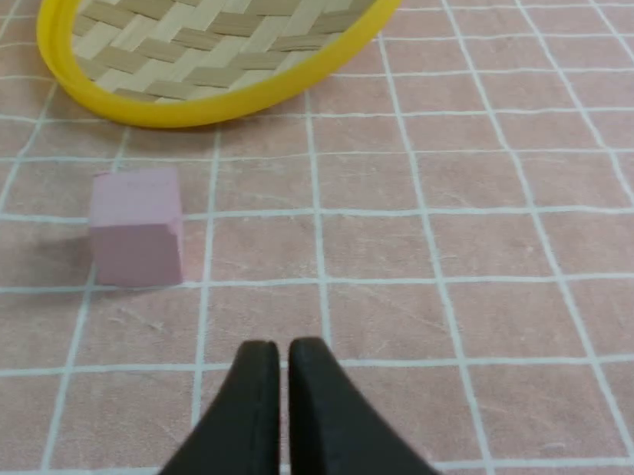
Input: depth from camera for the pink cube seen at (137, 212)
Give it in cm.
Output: Around 26.9 centimetres.
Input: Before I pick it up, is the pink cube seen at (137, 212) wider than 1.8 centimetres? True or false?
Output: true
